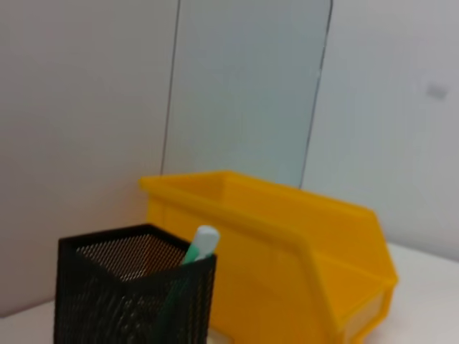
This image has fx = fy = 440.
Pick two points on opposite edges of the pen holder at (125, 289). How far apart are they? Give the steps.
Actual size ≈ 9.5 cm
Edges: (57, 284), (213, 284)
Apparent size = 213 - 57 = 156 px
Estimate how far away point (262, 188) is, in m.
0.49
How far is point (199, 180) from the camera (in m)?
0.48
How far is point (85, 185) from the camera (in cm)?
41.3
